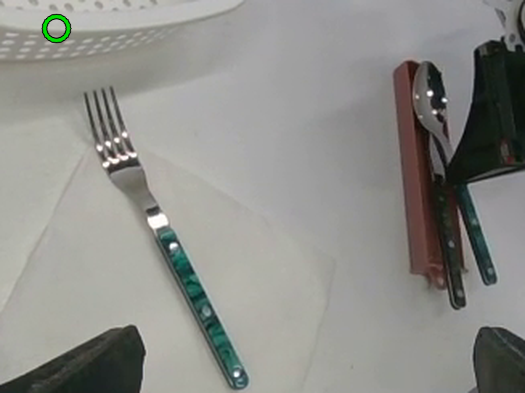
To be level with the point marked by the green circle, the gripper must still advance 22 cm.
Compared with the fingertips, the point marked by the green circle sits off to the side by 13 cm to the left.
